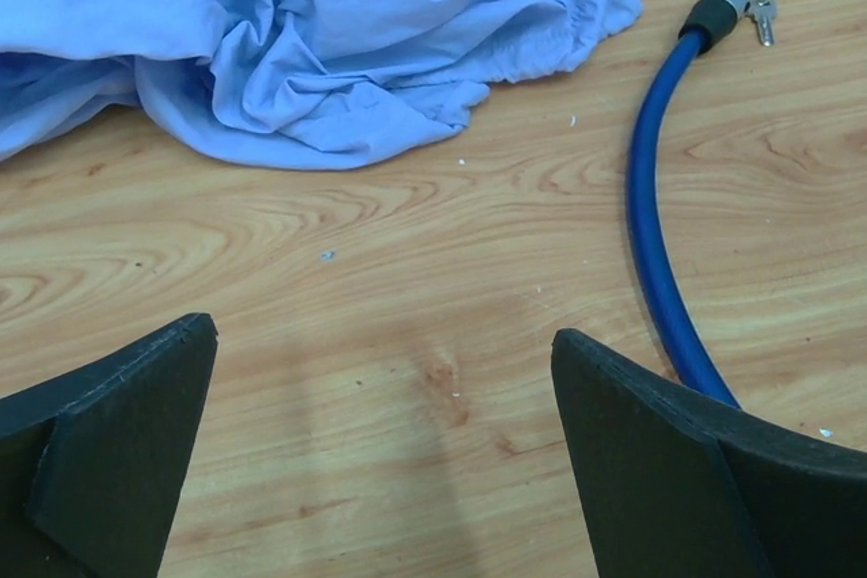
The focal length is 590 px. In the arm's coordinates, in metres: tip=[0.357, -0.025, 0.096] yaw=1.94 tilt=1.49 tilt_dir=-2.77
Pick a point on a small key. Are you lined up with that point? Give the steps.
Small key: at (765, 7)
Spot straight below the gripper: (402, 442)
Error right in the image: about 0.215 m
Error up in the image: about 0.250 m
Image right, in the arm's axes = (cos(yaw), sin(yaw)) = (cos(1.94), sin(1.94)) = (-0.361, 0.933)
Image up, in the arm's axes = (-sin(yaw), cos(yaw)) = (-0.933, -0.361)
Move = error right * image right + error up * image up = 0.215 * (-0.361, 0.933) + 0.250 * (-0.933, -0.361) = (-0.311, 0.110) m
Target = tip + move = (0.357, -0.025) + (-0.311, 0.110) = (0.046, 0.085) m
Distance to move = sqrt((-0.311)^2 + 0.110^2) = 0.330 m
Lined up (within 0.02 m)? 0.330 >= 0.02, so no
